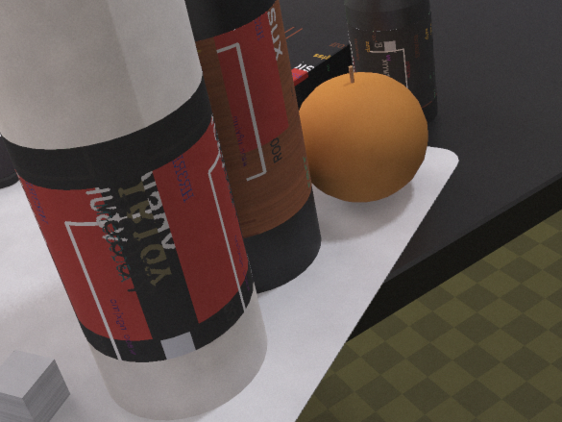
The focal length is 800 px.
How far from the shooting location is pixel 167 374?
369mm

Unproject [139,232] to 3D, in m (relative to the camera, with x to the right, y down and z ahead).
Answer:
(-0.057, 0.009, 0.323)

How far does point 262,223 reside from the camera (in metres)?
0.427

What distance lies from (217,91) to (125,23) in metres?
0.102

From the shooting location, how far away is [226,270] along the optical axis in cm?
36.1

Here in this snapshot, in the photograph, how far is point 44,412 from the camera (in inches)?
15.56

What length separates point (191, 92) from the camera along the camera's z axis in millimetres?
317

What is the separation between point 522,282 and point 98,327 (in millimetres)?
1343

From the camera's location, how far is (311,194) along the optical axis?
0.457 m

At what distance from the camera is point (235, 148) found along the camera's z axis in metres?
0.398

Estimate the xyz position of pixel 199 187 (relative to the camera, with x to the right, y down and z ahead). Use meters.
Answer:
(-0.034, -0.010, 0.332)

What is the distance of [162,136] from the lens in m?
0.308

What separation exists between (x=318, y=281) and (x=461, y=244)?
89mm

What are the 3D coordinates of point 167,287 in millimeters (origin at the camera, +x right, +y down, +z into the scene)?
(-49, 33, 342)

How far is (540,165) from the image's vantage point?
0.507m
